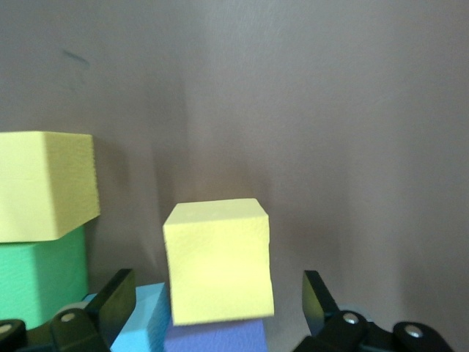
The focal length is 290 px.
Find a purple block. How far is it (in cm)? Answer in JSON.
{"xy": [243, 335], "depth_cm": 17.3}
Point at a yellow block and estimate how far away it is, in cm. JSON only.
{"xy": [215, 240], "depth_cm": 15.5}
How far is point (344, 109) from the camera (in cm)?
21.9
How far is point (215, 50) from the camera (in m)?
0.207
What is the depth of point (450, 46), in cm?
22.0
